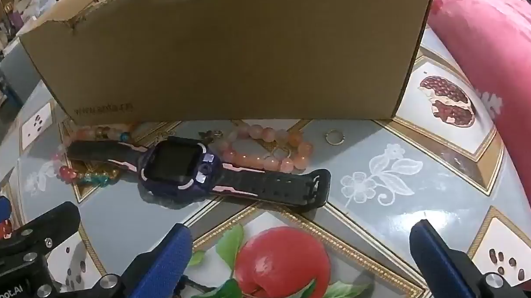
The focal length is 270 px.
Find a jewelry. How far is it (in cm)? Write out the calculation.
Location: (288, 141)
Endpoints: (214, 140), (311, 154)
Size in pixels = sqrt((311 - 214)^2 + (154 - 140)^2) = 98 px
Actual size ≈ 7.5 cm
Distance = focal length * actual size / size in pixels = 270 * 7.5 / 98 = 20.7 cm
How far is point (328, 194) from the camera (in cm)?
16.5
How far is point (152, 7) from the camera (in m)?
0.123
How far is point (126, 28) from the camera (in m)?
0.133
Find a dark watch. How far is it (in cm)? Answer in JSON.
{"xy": [179, 169], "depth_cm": 16.0}
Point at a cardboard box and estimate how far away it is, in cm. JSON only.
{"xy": [290, 21], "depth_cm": 13.9}
